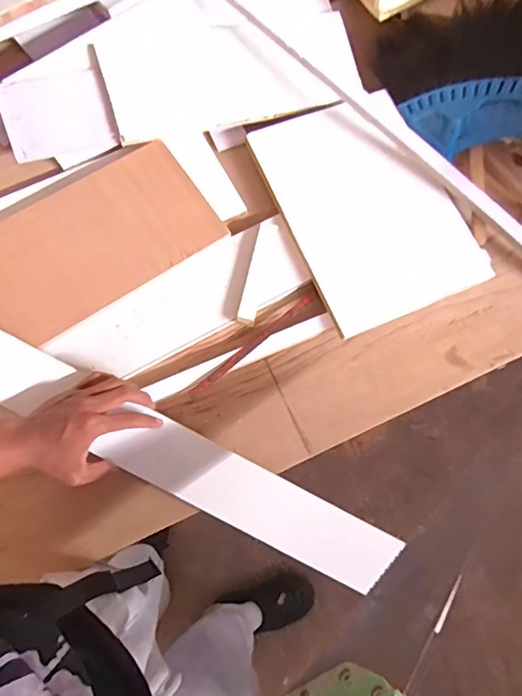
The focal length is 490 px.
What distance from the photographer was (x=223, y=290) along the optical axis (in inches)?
26.91

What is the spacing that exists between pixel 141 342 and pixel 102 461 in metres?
0.17

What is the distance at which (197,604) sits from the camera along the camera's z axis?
1.27 metres

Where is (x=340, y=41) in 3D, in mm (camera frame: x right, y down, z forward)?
(126, -490, 780)

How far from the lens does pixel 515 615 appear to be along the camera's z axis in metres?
1.29

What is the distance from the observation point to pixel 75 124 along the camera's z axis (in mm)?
688

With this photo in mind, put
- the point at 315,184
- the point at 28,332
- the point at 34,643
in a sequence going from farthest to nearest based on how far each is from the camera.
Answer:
the point at 315,184
the point at 28,332
the point at 34,643

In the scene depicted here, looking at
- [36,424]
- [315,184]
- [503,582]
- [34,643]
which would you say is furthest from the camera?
[503,582]

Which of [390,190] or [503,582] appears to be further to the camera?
[503,582]

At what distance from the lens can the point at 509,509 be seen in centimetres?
132.3

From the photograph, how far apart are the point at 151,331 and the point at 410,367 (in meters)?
0.37

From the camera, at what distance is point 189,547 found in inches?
53.02

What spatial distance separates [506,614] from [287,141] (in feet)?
4.21

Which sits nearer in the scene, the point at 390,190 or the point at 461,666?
the point at 390,190

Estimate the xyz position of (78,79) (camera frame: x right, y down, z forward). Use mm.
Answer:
(-263, -387, 696)

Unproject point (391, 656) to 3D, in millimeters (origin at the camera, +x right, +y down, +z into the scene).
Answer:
(107, 251, 409)

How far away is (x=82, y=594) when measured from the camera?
1.541ft

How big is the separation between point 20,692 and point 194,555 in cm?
106.4

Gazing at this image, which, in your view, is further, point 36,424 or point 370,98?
point 370,98

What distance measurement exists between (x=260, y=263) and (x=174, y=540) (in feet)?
3.16

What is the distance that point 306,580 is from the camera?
1234 millimetres

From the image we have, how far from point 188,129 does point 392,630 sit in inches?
26.89

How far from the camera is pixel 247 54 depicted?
735mm
